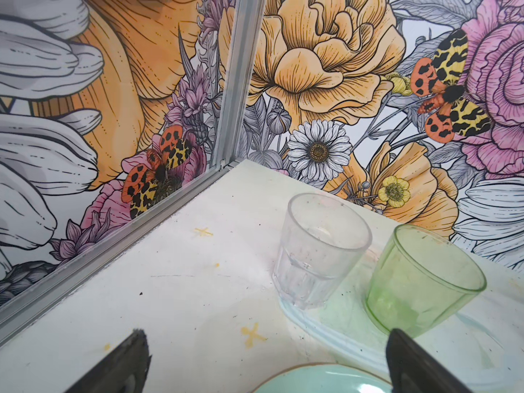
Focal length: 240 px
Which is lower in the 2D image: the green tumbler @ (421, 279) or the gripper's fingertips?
The gripper's fingertips are lower in the 2D image.
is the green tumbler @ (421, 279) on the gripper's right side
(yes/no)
yes
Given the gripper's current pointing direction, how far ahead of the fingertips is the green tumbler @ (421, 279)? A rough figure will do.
10 cm or so.
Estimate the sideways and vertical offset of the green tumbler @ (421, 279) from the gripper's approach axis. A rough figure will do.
You'd move 13 cm right and 6 cm down.
